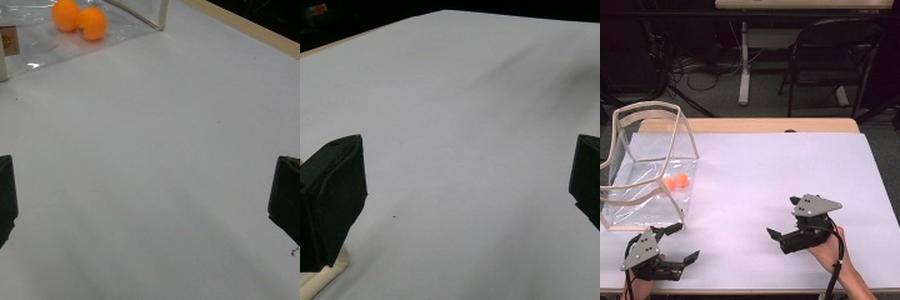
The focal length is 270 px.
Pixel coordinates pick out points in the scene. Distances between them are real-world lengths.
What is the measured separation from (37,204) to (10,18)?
0.322 m

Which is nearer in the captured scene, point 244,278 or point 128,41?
point 244,278

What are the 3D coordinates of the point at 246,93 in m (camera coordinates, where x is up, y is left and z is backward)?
(0.067, -0.112, -0.332)

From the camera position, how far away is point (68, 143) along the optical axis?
244mm

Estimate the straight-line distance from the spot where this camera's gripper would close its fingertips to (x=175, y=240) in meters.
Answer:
0.107

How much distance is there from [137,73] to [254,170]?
173 mm

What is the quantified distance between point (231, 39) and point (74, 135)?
29.7cm

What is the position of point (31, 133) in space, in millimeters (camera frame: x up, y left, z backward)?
(16, 111, -245)

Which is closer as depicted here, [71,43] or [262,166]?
[262,166]

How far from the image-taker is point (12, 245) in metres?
0.177

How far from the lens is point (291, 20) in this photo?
1.706m

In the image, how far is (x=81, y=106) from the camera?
0.278 meters

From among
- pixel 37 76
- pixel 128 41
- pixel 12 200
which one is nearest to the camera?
pixel 12 200

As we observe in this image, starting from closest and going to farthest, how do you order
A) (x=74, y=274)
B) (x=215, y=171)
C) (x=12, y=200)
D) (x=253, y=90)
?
(x=12, y=200), (x=74, y=274), (x=215, y=171), (x=253, y=90)

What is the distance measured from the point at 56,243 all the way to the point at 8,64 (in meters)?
0.234

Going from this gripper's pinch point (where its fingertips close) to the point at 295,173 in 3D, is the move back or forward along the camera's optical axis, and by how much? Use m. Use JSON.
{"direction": "back", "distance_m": 0.028}

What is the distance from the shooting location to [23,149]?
9.12 inches

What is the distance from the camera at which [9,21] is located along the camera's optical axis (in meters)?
0.374

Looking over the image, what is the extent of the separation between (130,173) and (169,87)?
0.431ft

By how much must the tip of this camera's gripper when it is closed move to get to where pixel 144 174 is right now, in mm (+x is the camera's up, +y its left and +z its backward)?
(-14, 1, -121)

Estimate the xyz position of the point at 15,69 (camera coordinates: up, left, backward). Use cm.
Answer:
(9.5, 15.9, -30.4)

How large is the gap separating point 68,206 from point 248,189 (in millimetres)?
150

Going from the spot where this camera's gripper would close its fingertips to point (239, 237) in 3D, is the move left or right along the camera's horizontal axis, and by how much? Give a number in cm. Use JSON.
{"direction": "right", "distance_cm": 6.9}

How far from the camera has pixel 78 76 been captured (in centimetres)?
31.1

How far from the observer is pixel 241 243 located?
0.678ft

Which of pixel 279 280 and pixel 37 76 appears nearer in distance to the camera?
pixel 279 280

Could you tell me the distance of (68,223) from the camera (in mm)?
195
